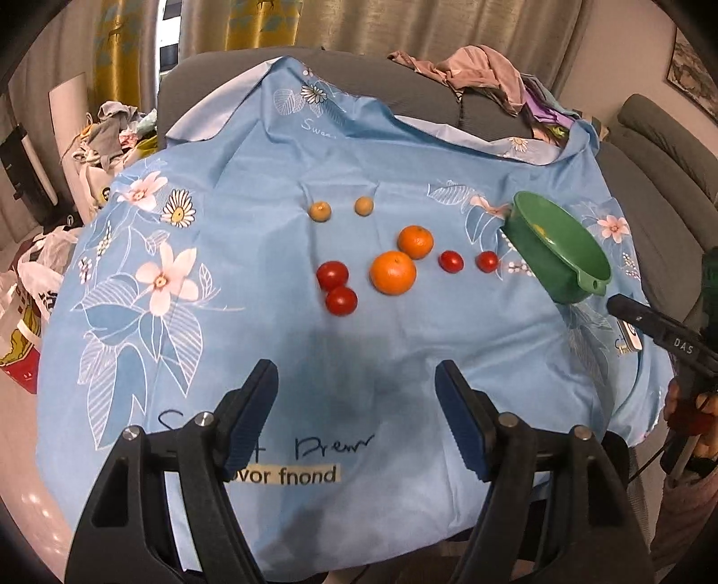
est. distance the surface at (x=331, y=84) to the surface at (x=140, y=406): 0.635 meters.
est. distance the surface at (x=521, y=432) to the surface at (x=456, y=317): 0.225 meters.
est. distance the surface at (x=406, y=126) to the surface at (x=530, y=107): 0.419 meters.
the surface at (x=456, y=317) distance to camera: 0.280 meters.
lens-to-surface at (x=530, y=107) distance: 0.552 meters.
